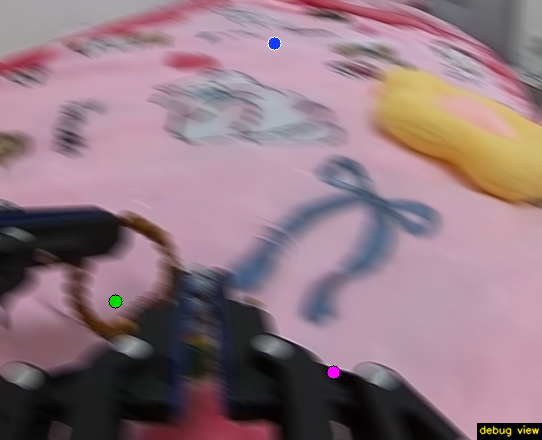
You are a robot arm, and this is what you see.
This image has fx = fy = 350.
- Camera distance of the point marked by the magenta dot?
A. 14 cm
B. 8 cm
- B
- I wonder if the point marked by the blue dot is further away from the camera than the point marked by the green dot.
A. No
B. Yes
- B
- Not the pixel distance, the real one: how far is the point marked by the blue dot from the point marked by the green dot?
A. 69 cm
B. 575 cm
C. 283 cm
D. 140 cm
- A
